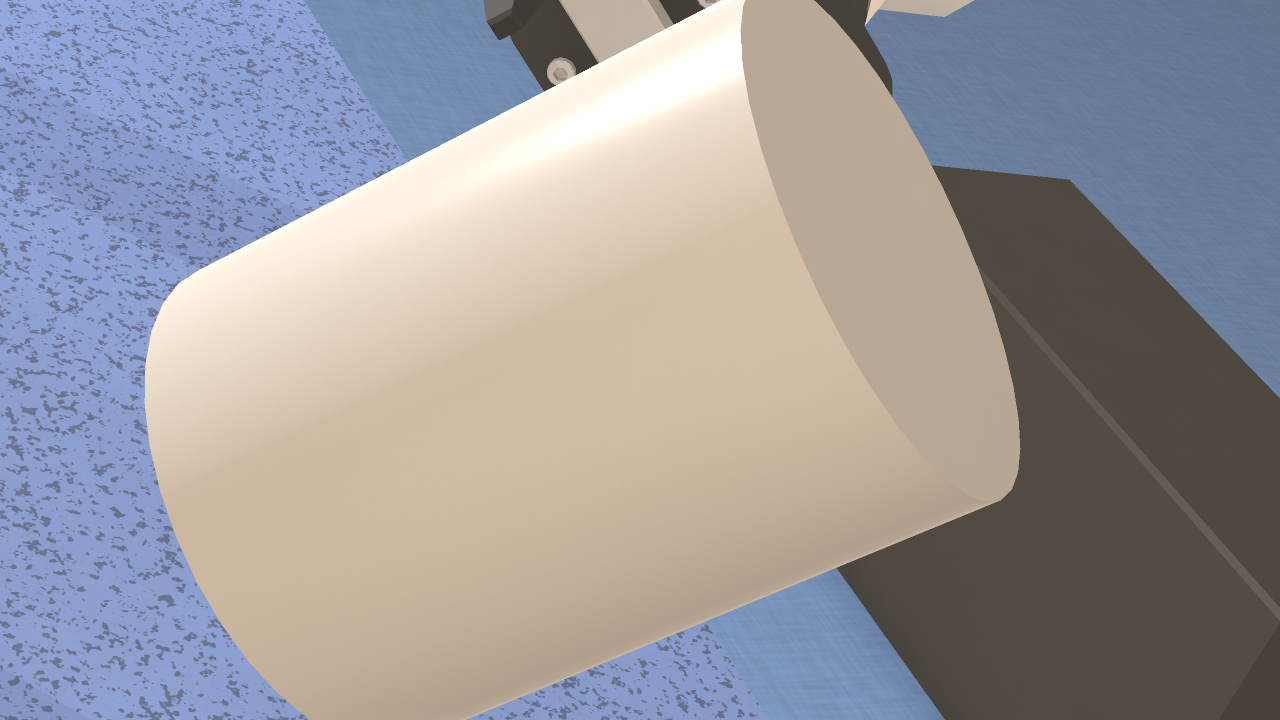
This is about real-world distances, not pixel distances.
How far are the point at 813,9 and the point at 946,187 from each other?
64.30 inches

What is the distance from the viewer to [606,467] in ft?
1.050

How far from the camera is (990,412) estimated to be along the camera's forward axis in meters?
0.350

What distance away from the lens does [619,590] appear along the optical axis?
33.3cm

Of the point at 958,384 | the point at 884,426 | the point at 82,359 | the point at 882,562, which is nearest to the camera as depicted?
the point at 884,426

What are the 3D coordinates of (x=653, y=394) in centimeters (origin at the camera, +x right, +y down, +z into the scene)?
(0.2, 0.4, 31.5)

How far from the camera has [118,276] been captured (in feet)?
1.745

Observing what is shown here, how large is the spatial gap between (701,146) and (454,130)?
2.090 m

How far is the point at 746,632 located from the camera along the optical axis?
1885 mm

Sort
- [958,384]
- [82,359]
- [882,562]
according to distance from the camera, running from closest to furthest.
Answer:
[958,384]
[82,359]
[882,562]

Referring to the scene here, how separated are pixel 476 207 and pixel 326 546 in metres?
0.049

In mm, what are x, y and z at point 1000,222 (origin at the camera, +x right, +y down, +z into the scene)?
(277, -106, 1953)

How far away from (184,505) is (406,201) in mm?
50

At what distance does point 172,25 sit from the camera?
0.635m

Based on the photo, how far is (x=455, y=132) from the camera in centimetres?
238.4

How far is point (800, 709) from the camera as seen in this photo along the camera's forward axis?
72.06 inches

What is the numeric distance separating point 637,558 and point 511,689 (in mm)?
38

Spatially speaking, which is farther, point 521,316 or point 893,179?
point 893,179

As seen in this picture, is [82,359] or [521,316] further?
[82,359]

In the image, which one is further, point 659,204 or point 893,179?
point 893,179

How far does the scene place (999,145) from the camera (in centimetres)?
284.4

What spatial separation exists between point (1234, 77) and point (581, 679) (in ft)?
9.819

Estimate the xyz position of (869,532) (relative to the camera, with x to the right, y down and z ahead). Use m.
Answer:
(0.030, 0.022, 0.329)
